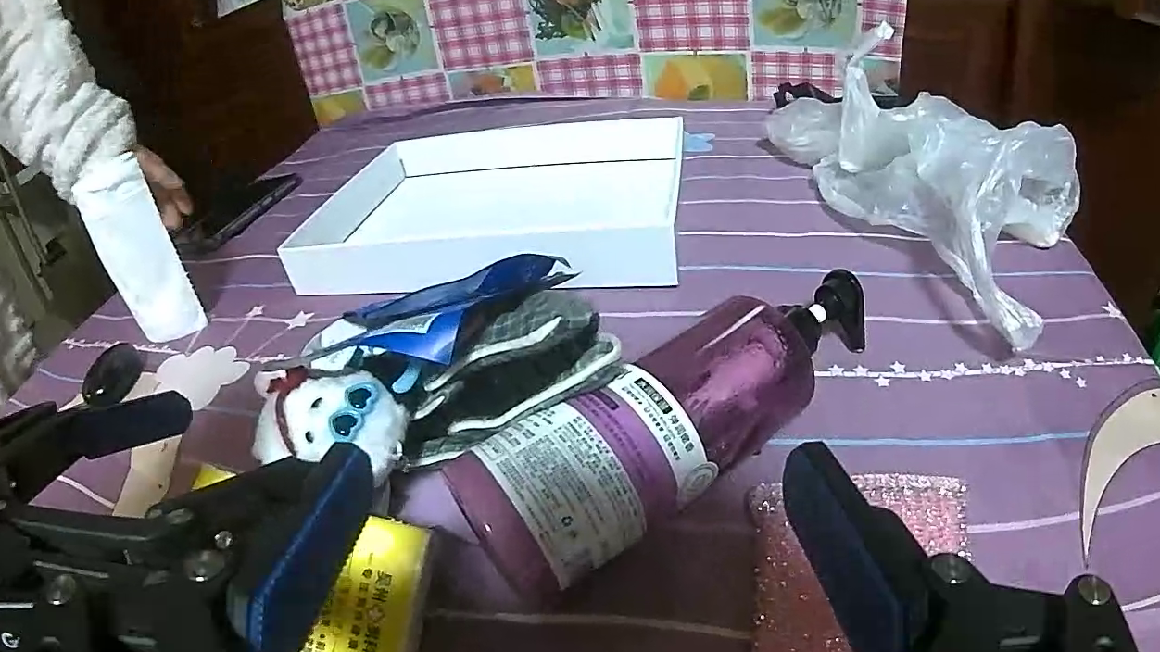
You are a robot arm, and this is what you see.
Question: If this photo were mirrored left-to-right, would the white plush toy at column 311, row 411 appear on the right or left of the purple pump bottle at column 569, row 486?
Answer: Right

Question: Suppose the picture is shown in a mirror. Does the white plush toy then appear on the right?
Answer: Yes

